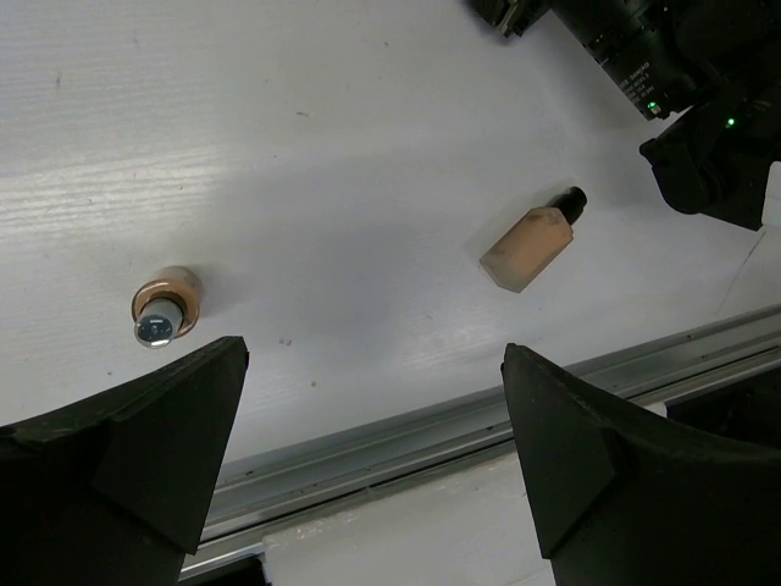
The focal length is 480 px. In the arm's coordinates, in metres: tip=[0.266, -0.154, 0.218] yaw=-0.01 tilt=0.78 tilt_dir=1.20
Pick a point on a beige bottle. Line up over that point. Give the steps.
Beige bottle: pixel (535, 241)
Where the gripper would land: (286, 275)
Gap right in the picture ≈ 0.185 m
Gap up in the picture ≈ 0.025 m
Picture right, in the arm's axes = (cos(yaw), sin(yaw)) = (cos(-0.01), sin(-0.01)) = (1.000, -0.010)
Picture up, in the arm's axes = (-sin(yaw), cos(yaw)) = (0.010, 1.000)
Move = gap right · picture right + gap up · picture up = 0.185 · (1.000, -0.010) + 0.025 · (0.010, 1.000) = (0.185, 0.023) m
New position = tip + move = (0.266, -0.154) + (0.185, 0.023) = (0.451, -0.131) m
Length of the move = √(0.185² + 0.023²) = 0.186 m
Lined up before moving (within 0.02 m)? 0.186 ≥ 0.02, so no
